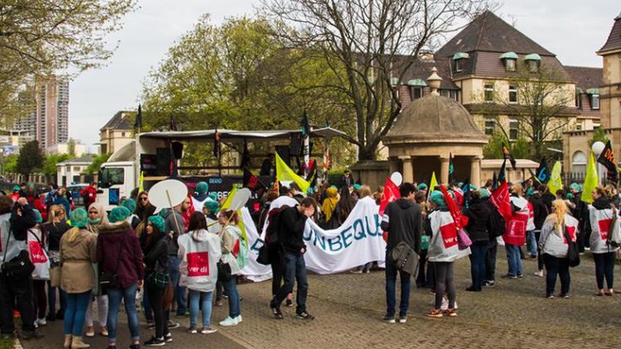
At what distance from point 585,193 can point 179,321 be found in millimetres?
7982

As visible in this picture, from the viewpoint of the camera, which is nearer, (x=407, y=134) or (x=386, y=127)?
(x=407, y=134)

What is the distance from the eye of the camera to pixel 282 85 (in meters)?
39.8

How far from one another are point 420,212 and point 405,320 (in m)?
1.53

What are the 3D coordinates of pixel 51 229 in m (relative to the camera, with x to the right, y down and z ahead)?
(-3.45, 0.73, 11.03)

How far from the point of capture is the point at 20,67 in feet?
87.3

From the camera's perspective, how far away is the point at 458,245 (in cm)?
1161

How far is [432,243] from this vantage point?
1155 cm

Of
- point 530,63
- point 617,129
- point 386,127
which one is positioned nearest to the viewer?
point 386,127

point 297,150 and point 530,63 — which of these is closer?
point 297,150

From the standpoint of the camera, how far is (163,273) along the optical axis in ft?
32.5

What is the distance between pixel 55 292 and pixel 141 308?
1323 mm

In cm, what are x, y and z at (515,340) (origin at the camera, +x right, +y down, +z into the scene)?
(253, 205, 1006)

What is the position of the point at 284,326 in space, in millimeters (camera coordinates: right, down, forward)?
(-350, 2060, 11126)

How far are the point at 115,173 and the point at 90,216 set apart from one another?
24.4 metres

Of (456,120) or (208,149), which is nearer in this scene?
(456,120)

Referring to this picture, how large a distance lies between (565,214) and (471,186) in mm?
6031

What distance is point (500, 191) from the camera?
16131 mm

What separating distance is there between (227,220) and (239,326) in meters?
1.59

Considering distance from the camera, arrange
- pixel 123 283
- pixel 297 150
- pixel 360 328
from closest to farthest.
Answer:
pixel 123 283, pixel 360 328, pixel 297 150

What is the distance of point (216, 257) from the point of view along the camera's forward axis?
10.6 m

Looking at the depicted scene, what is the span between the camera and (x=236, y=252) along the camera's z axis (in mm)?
11620

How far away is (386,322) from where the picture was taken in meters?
11.4
